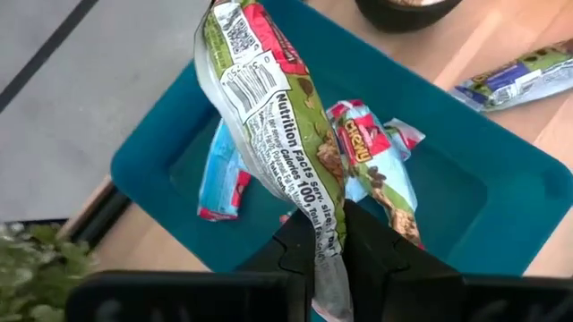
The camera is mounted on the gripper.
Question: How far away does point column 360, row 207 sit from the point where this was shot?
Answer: 9.4 cm

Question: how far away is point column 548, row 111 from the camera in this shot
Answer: 24.3 cm

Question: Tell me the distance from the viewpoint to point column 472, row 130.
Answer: 19.5 cm

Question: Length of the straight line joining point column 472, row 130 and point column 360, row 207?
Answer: 14.7 cm

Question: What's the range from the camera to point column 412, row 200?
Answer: 20.5 cm

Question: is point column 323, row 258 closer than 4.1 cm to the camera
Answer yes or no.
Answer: No

